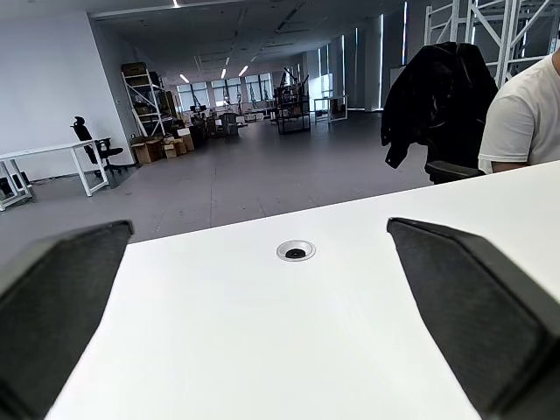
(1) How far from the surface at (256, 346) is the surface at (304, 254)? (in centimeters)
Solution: 18.4cm
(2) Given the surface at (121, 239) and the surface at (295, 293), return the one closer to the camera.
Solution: the surface at (121, 239)
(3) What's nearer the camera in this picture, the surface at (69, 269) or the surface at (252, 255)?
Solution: the surface at (69, 269)
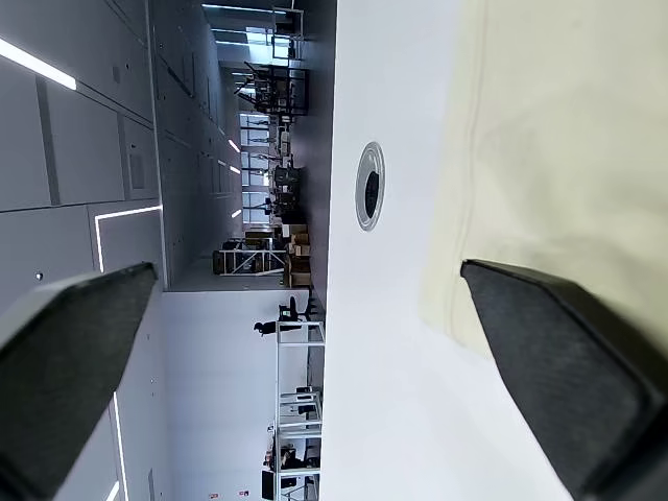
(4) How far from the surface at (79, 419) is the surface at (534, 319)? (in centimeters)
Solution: 9.3cm
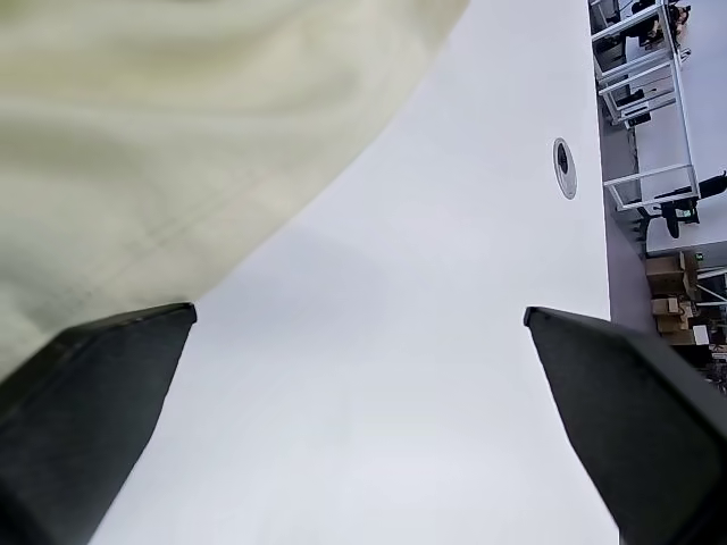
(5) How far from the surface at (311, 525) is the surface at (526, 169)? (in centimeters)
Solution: 30.2cm
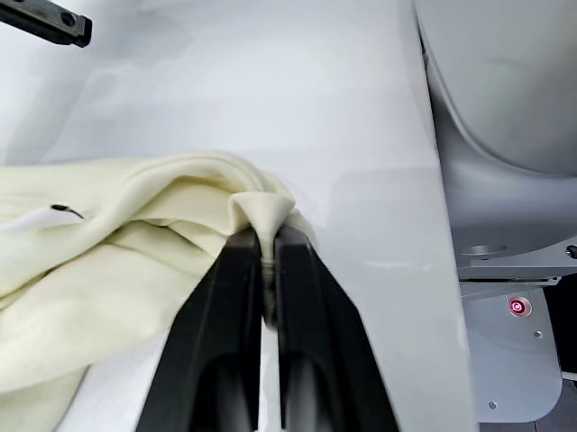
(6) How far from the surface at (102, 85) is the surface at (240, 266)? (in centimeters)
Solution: 22.4cm
